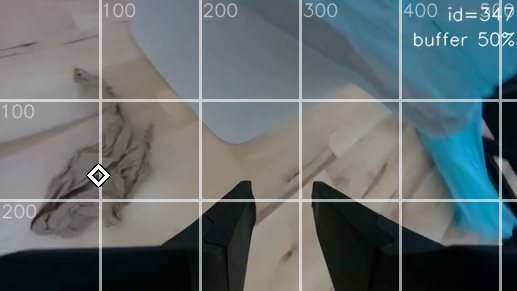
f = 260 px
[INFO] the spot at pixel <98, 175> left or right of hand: left
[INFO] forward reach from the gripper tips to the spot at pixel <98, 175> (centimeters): 10.0
